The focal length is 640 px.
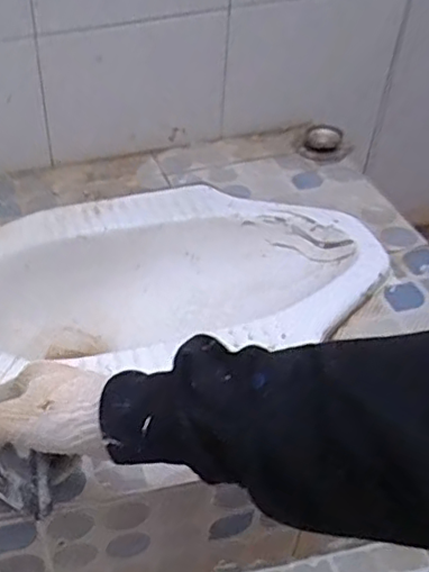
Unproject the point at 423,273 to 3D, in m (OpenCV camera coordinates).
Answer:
(0.222, -0.008, 0.755)

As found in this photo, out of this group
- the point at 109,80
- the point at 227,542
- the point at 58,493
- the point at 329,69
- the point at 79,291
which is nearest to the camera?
the point at 58,493

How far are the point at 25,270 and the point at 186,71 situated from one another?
1.189 feet

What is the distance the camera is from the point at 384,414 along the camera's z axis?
0.336 metres

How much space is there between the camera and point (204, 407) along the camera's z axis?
378mm

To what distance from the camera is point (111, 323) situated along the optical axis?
2.675 feet

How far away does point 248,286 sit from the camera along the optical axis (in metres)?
0.812

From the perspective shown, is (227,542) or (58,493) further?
(227,542)

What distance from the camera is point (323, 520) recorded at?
390 millimetres

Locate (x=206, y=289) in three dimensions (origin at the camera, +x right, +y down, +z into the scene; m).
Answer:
(-0.012, 0.006, 0.815)

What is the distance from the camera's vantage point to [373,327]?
26.94 inches

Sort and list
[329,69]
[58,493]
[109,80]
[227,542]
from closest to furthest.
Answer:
[58,493] → [227,542] → [109,80] → [329,69]

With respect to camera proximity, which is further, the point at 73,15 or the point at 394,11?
the point at 394,11

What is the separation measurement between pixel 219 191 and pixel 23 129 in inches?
11.03

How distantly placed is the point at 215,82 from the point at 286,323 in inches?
17.31

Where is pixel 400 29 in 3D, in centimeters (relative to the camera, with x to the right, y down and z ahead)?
(24.2, -33.6, 100.5)

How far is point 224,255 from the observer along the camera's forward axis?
0.822 meters

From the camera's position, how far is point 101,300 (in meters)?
0.812

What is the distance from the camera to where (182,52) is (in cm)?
92.3

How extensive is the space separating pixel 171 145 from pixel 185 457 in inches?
26.09

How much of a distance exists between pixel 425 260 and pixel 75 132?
0.485 m

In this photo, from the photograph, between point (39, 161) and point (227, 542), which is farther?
point (39, 161)

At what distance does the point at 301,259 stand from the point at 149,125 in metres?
0.314
